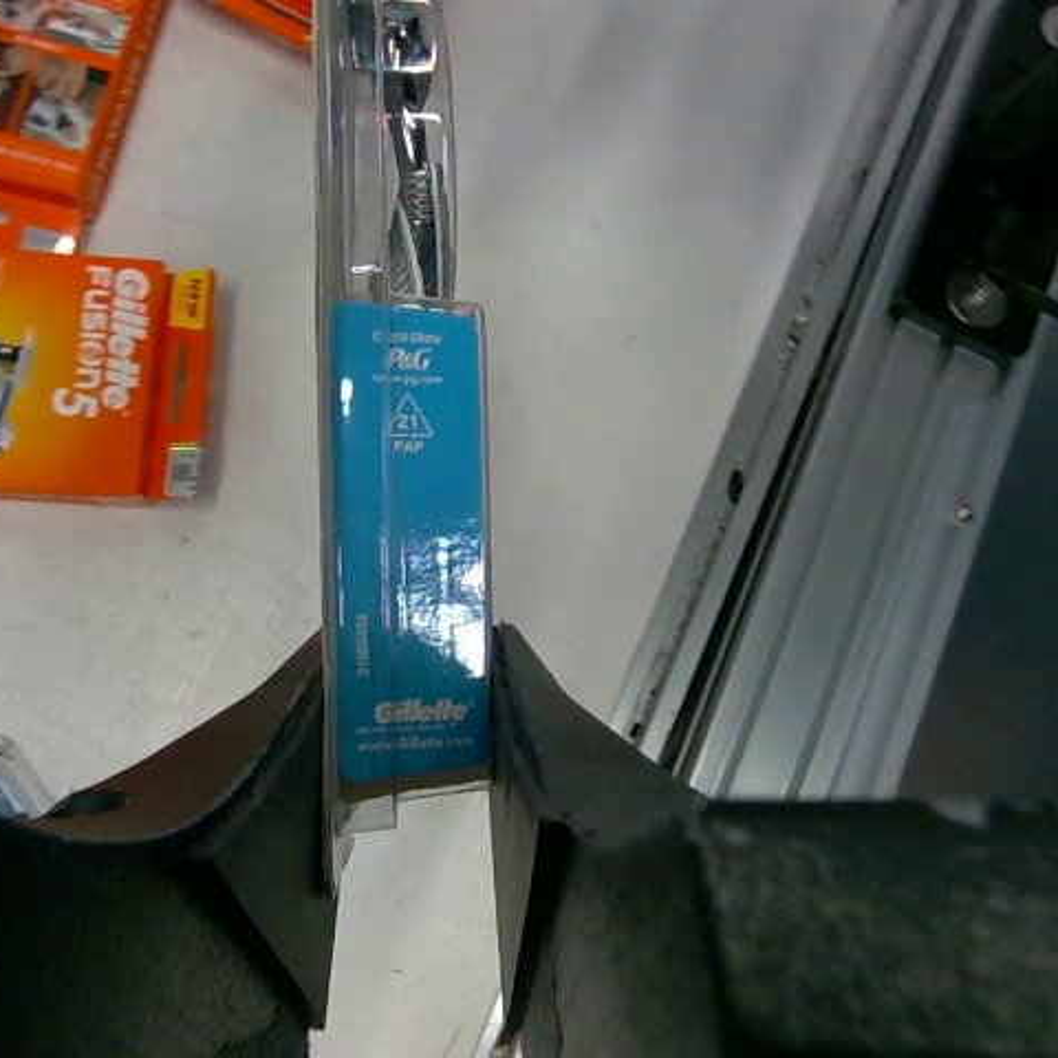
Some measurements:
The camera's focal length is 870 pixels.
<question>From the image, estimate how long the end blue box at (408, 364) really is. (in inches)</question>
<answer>roughly 3 inches</answer>
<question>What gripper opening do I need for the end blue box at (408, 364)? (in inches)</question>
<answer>roughly 1 inch</answer>
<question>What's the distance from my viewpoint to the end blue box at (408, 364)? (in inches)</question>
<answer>roughly 5 inches</answer>
